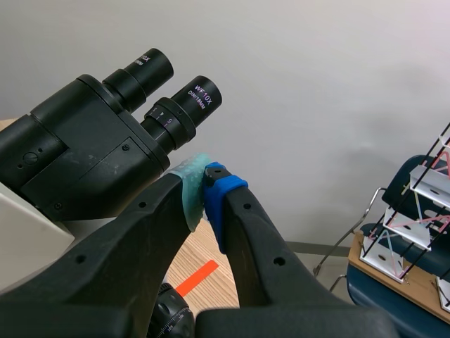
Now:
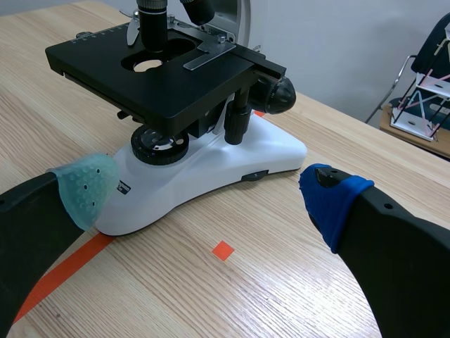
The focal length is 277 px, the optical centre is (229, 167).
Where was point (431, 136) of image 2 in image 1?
[401, 278]
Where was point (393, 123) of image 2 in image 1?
[362, 257]
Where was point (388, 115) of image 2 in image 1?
[359, 245]
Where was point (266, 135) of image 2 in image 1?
out of view
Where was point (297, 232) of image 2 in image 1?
out of view
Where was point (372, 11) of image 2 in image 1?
[345, 140]
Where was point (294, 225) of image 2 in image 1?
out of view
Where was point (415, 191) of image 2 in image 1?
out of view
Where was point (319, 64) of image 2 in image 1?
[295, 179]
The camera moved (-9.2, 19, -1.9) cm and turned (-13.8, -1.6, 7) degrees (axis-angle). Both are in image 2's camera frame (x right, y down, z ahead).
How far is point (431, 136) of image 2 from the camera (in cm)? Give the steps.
In image 1: (401, 278)
Lens distortion: small
Corrected for the turn = (401, 278) rotated by (13.8, 1.6, -7) degrees = (410, 187)
Parallax in y = 187 − 136 = 51 px
Pixels from centre = 187 − 167 = 20 px
Depth = (focal length × move down − pixels from centre × move ahead) / parallax = (277 × 19 − 20 × (-1.9)) / 51 = (5263 − (-38)) / 51 = 5301 / 51 = 103.9 cm
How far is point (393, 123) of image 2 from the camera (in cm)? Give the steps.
In image 1: (362, 257)
Lens distortion: small
Corrected for the turn = (362, 257) rotated by (13.8, 1.6, -7) degrees = (372, 172)
Parallax in y = 172 − 123 = 49 px
Pixels from centre = 172 − 167 = 5 px
Depth = (focal length × move down − pixels from centre × move ahead) / parallax = (277 × 19 − 5 × (-1.9)) / 49 = (5263 − (-9.5)) / 49 = 5272.5 / 49 = 107.6 cm
